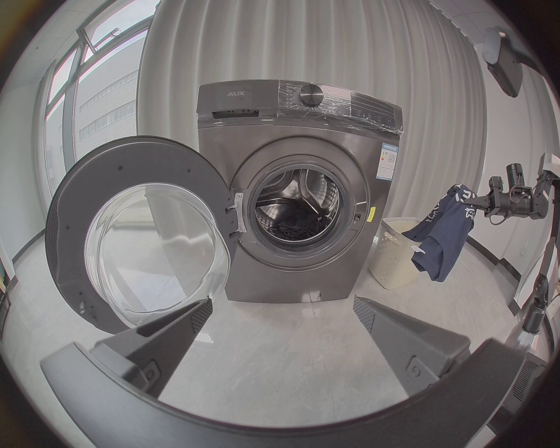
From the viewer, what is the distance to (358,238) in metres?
0.503

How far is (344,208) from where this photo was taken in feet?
1.495

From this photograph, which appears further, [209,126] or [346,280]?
[346,280]

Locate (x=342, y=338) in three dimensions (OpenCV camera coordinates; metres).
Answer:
(0.265, 0.483, 0.514)

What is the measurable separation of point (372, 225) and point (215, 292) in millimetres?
523

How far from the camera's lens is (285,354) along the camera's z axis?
1.517 feet

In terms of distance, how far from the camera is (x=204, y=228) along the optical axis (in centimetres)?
29.2

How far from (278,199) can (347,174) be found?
0.390 metres

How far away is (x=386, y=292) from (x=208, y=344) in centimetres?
93.1

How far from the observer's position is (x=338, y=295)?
2.145 feet

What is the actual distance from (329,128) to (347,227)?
1.027ft

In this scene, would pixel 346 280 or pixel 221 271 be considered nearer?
pixel 221 271

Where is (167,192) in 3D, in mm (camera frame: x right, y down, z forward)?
(-211, -59, 242)

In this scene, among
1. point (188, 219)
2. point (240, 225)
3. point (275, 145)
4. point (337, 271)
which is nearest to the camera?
point (188, 219)

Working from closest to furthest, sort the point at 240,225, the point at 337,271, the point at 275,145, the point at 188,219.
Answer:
the point at 188,219 < the point at 275,145 < the point at 240,225 < the point at 337,271

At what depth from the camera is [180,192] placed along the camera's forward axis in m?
0.265

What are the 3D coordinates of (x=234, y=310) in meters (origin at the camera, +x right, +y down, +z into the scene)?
(-0.209, 0.403, 0.625)

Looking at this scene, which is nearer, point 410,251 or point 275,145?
point 275,145

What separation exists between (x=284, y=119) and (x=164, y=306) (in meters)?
0.536

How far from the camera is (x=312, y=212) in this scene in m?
0.763

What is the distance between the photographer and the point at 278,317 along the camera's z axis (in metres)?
0.611

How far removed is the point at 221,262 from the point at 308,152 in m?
0.348

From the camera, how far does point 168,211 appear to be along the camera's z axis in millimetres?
250
